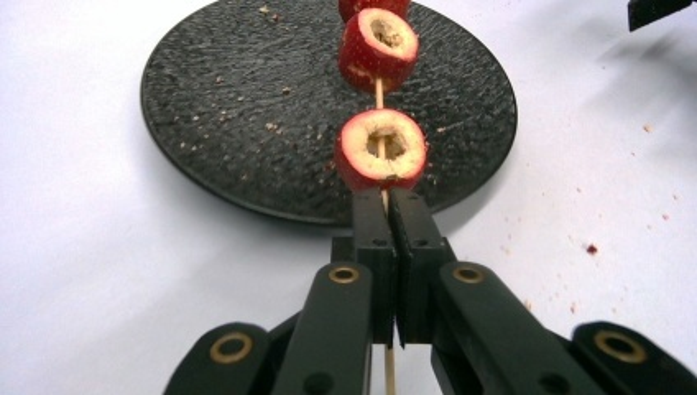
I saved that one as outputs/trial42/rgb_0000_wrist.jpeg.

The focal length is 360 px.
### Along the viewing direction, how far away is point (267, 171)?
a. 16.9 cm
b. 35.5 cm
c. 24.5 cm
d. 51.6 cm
a. 16.9 cm

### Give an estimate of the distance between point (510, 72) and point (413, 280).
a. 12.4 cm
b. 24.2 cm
b. 24.2 cm

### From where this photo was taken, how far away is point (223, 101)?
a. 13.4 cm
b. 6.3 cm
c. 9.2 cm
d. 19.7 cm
d. 19.7 cm

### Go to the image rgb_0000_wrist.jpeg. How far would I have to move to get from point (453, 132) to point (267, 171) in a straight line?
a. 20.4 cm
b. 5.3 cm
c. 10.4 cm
c. 10.4 cm

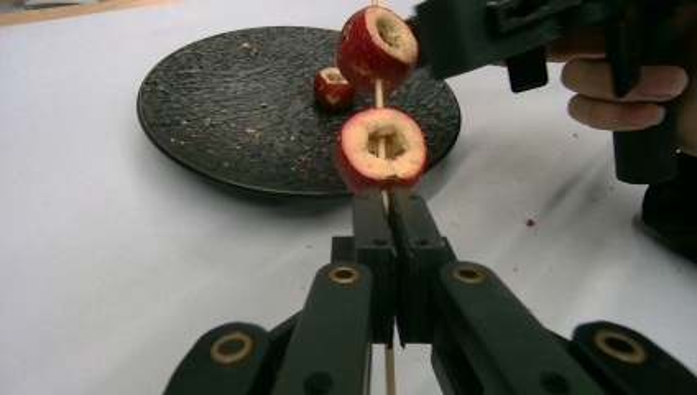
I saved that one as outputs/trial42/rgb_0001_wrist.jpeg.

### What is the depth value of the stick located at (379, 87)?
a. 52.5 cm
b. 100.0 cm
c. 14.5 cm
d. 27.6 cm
c. 14.5 cm

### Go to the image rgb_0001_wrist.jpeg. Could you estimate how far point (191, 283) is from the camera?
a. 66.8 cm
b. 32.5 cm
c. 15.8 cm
c. 15.8 cm

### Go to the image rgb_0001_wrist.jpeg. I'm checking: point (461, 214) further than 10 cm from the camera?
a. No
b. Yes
b. Yes

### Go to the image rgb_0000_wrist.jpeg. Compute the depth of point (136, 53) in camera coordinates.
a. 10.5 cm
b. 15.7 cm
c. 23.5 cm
c. 23.5 cm

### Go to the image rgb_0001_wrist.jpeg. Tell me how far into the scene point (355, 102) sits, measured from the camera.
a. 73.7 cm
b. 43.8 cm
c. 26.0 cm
c. 26.0 cm

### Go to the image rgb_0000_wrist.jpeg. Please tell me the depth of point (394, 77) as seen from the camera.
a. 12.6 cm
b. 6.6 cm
a. 12.6 cm

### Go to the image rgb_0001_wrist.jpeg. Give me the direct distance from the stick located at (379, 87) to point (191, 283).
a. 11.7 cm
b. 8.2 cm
a. 11.7 cm

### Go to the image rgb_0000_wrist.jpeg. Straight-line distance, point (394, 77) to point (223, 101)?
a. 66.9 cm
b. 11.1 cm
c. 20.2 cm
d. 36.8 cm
b. 11.1 cm

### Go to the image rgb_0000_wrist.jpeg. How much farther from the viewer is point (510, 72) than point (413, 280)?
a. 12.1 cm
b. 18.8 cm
b. 18.8 cm

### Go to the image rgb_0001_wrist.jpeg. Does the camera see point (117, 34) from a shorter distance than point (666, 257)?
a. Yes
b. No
b. No

